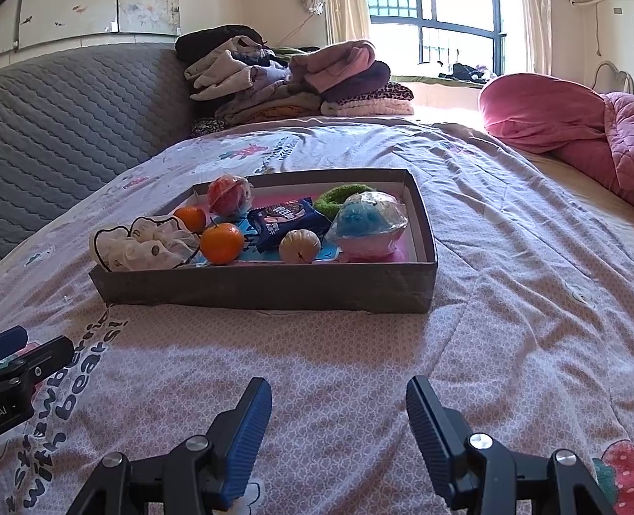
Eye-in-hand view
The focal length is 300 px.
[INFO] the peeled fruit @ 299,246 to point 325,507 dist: 17.4 cm
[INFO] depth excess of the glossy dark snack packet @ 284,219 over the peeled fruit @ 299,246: 4.4 cm
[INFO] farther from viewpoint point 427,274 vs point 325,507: point 427,274
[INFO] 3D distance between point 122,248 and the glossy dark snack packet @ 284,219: 15.0 cm
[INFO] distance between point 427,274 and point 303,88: 131.7 cm
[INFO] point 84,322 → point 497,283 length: 36.1 cm
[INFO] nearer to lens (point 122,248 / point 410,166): point 122,248
